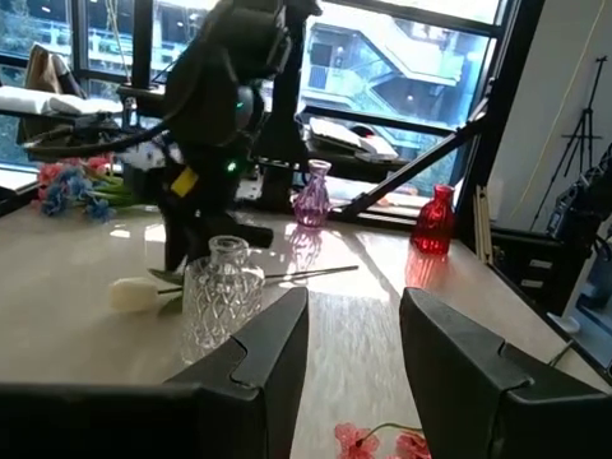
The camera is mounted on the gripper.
If I'm looking through this camera, how far away is the spot at pixel (97, 227)? Roughly is fine. Spell it out.
fifty-eight centimetres
If I'm looking through this camera, how far away is the vase @ (219, 300)? Roughly is fine. Spell it out.
thirty-two centimetres
If I'm looking through this camera, how far away is the spot at pixel (513, 394)? Roughly is fine. Spell it out.
five centimetres
If I'm looking through this camera, how far away is the spot at pixel (397, 54)? Roughly is fine. Spell it out.
two hundred seventy centimetres
If I'm looking through this camera, how far away is the spot at pixel (528, 153)? Roughly is fine. Spell it out.
three hundred fifteen centimetres
